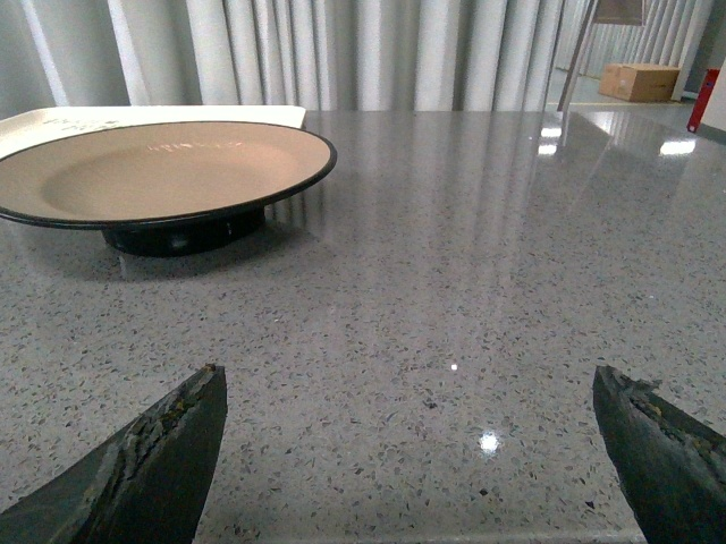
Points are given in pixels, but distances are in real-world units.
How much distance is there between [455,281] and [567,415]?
10.7 centimetres

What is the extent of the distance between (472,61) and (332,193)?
17.08 inches

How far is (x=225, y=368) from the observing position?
19.9cm

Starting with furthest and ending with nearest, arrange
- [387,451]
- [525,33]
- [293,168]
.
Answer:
[525,33]
[293,168]
[387,451]

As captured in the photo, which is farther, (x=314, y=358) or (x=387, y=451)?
(x=314, y=358)

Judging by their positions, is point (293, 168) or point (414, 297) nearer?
point (414, 297)

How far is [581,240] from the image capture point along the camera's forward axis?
0.32 metres

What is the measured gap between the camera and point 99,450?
0.237ft

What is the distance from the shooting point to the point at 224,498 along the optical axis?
0.481 ft

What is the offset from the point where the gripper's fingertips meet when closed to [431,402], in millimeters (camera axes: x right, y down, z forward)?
(20, 28, 82)

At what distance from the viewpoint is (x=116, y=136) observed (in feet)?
1.22

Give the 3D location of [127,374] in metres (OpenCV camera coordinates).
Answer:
(-0.103, 0.043, 0.196)

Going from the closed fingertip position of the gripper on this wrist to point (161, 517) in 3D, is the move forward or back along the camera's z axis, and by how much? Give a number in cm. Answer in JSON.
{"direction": "back", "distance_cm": 2.4}

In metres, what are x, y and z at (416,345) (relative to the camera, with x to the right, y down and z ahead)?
(0.025, 0.032, 0.215)

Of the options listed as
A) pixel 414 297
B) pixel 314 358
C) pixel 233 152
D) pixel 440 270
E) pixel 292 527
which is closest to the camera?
pixel 292 527

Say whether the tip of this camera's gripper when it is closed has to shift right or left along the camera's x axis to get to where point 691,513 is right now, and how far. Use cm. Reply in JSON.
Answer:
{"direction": "right", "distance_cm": 4.6}

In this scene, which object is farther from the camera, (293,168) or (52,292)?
(293,168)

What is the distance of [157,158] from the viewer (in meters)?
0.38

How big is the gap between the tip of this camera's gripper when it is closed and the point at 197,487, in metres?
0.05

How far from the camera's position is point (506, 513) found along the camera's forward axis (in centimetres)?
14.2

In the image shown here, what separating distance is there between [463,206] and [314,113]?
40.7 centimetres

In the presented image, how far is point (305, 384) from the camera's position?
19.1 cm

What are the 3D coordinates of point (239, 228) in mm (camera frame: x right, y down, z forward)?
(-89, -35, 325)

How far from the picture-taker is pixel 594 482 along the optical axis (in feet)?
0.49

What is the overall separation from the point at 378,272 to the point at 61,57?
684mm

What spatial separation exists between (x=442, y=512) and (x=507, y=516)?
20mm

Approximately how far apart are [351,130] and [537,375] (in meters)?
0.48
